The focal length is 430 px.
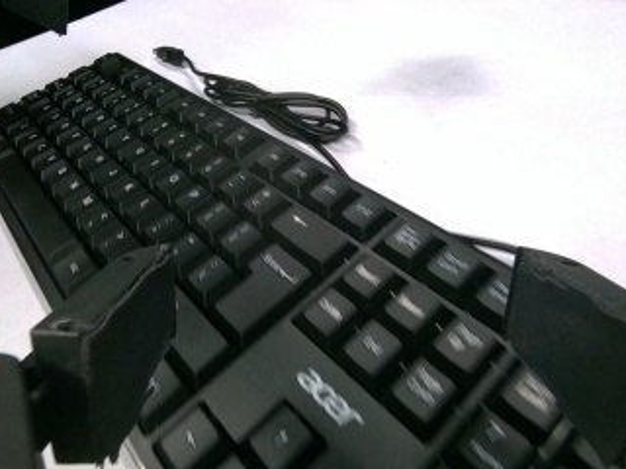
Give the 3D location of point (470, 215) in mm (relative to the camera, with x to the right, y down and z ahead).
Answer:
(68, -8, 186)

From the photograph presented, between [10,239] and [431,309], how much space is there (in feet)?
0.72

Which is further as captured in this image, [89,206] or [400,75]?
[400,75]

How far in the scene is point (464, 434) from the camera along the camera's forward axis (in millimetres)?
112

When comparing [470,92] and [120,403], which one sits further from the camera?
[470,92]

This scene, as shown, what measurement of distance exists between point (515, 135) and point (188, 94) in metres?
0.19

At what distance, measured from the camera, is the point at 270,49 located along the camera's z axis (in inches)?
13.18

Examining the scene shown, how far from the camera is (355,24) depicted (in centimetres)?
34.6

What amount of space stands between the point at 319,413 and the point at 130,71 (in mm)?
273

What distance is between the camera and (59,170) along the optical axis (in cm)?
22.8

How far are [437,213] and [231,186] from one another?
92 mm

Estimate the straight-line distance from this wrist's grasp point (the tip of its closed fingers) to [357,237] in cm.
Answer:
5.4

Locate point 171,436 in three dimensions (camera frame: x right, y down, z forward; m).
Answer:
(-0.042, 0.060, 0.124)

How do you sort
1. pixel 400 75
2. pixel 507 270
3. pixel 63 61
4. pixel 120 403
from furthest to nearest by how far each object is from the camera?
pixel 63 61
pixel 400 75
pixel 507 270
pixel 120 403

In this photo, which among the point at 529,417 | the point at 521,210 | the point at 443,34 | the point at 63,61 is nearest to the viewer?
the point at 529,417

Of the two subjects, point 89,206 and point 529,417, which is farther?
point 89,206

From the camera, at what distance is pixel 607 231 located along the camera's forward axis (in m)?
0.17

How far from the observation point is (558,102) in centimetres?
23.5

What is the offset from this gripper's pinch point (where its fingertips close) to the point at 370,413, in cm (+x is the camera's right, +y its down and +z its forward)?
(1.2, 4.5, 0.9)

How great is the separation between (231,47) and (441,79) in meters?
0.18

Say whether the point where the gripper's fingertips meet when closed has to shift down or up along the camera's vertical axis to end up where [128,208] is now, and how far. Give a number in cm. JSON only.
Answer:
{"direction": "up", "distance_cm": 1.9}

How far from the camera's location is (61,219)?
0.20 meters

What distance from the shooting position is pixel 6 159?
0.807 feet

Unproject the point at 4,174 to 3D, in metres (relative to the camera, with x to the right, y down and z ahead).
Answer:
(-0.177, -0.034, 0.236)

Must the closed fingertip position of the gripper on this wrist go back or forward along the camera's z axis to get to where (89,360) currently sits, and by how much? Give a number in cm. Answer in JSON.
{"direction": "back", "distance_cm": 5.7}

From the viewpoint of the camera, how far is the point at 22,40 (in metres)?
0.46

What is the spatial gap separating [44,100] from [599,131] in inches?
13.45
